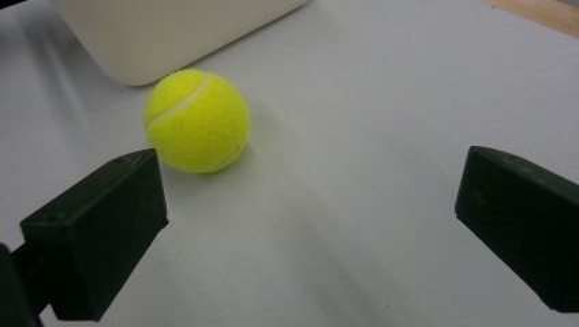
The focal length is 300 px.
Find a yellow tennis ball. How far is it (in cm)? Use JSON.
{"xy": [195, 115], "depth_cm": 16.7}
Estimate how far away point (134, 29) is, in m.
0.225
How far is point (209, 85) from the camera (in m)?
0.174
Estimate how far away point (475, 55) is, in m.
0.267
